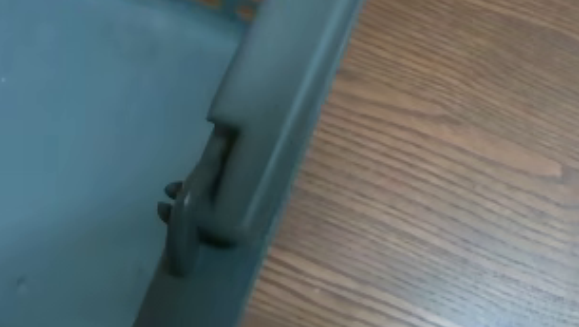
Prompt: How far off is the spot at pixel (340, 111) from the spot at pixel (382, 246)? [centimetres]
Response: I get 9.0 centimetres.

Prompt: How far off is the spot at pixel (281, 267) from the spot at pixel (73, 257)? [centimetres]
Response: I get 12.2 centimetres.

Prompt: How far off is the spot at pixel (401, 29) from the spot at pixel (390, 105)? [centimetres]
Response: I get 5.3 centimetres.

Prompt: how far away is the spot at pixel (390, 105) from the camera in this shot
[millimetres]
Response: Around 400 millimetres.

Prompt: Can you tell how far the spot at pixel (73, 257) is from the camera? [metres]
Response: About 0.391 metres from the camera.

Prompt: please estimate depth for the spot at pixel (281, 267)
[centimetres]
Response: 38.0 centimetres from the camera.

